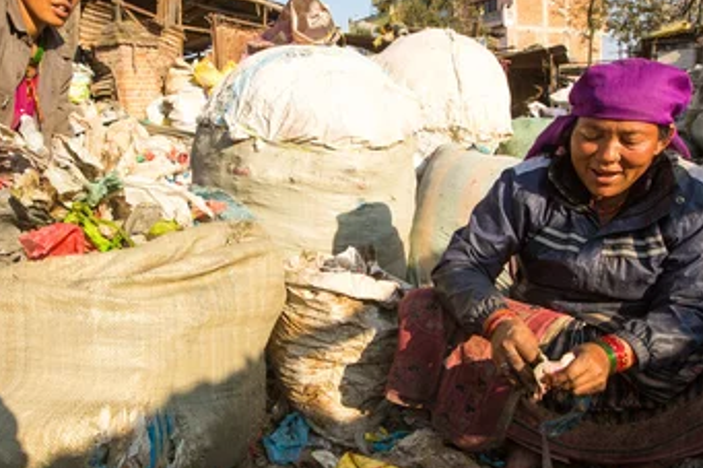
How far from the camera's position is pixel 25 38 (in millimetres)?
2166

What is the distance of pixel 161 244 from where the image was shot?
177 centimetres

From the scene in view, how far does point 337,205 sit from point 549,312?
3.62 ft

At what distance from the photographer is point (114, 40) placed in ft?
33.2

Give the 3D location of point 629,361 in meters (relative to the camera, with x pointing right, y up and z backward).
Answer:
(0.73, -0.34, -1.76)

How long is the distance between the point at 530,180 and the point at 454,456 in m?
0.91

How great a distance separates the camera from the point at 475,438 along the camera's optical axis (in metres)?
2.10

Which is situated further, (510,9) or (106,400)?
(510,9)

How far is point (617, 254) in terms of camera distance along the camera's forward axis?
1.96 meters

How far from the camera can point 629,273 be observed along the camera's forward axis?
196 cm

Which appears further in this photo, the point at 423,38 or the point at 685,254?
the point at 423,38

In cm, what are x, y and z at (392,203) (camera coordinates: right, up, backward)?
(18, 14, -302)

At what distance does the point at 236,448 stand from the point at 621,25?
814 inches

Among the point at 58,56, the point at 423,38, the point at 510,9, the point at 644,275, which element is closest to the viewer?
the point at 644,275

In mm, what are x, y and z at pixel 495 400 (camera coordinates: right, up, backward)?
(448, -525, -2070)

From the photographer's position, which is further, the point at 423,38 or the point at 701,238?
the point at 423,38

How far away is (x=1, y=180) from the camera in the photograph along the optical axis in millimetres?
1935

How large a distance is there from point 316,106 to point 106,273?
1.33 m

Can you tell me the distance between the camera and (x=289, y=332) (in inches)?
91.0

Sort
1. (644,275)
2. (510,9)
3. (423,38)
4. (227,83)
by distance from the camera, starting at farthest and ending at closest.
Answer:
(510,9) > (423,38) > (227,83) > (644,275)

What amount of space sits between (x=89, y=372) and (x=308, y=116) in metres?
1.44

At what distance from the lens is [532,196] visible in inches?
79.8

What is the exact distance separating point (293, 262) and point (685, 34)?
389 inches
